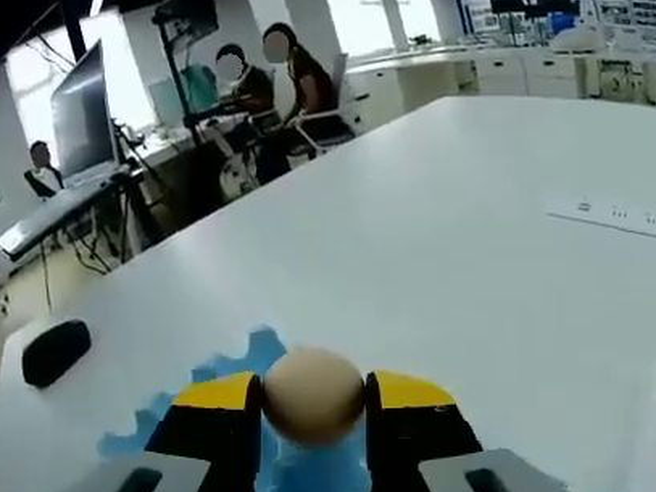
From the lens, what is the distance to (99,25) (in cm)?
283.4

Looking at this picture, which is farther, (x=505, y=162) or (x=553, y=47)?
(x=553, y=47)

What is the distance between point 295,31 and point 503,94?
261.7 cm

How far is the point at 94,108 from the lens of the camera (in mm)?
470

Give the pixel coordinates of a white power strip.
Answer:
(650, 221)

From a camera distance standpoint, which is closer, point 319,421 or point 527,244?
point 319,421

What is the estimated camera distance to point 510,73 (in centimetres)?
196.9

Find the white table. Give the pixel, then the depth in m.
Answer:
(469,216), 0.331 m

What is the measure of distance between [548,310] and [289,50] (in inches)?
83.68

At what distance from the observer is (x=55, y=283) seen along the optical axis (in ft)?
7.779

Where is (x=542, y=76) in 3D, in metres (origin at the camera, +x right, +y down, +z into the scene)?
(1.505, -1.122, 1.797)

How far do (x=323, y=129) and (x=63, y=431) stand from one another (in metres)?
2.007

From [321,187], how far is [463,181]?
0.683 ft

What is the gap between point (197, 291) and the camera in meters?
0.336

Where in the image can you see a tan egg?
(313, 396)

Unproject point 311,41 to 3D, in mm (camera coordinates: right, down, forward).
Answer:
(-181, -2527, 3674)

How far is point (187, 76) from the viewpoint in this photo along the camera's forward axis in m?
1.407

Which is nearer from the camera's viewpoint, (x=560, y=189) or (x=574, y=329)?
(x=574, y=329)

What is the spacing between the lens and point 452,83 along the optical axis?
3090 mm

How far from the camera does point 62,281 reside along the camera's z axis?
2352mm
